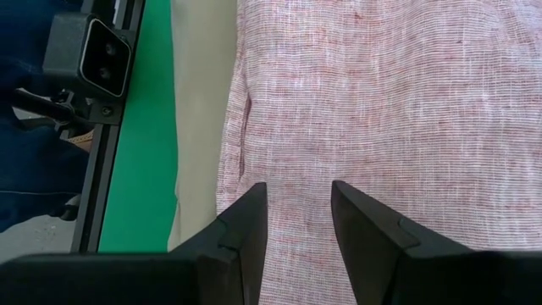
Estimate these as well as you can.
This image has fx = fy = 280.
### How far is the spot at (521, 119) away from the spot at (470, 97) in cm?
2.4

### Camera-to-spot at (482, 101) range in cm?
13.7

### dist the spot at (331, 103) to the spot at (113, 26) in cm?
19.1

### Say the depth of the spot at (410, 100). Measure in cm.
15.0

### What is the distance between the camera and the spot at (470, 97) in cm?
13.8

